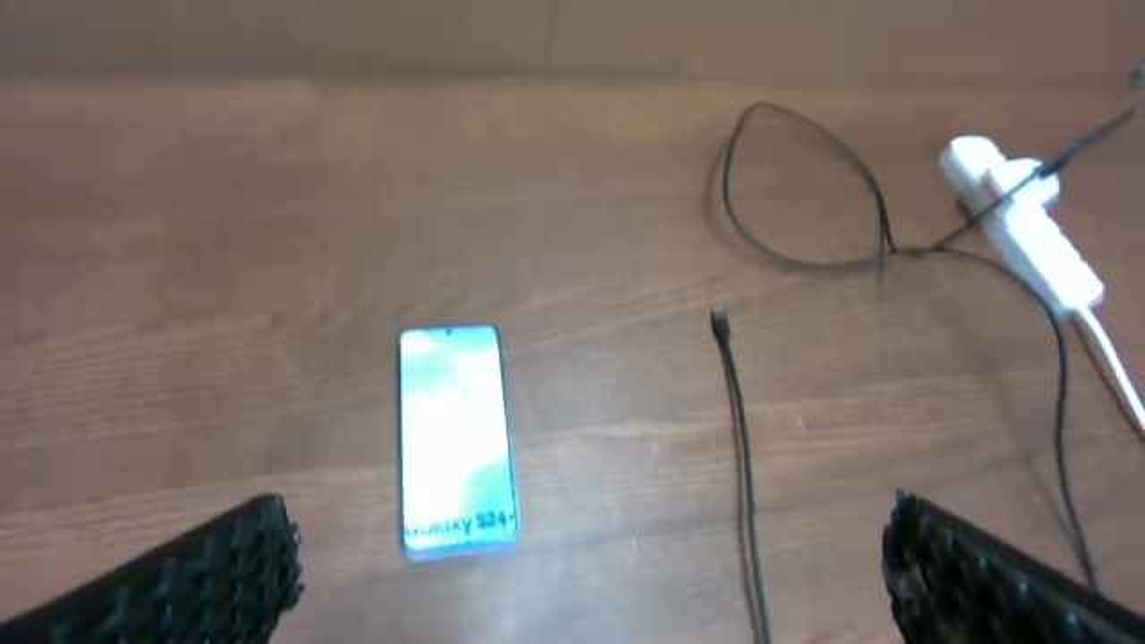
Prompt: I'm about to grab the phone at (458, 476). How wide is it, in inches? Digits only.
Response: 2.9

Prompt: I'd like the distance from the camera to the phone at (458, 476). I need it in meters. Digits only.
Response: 0.392

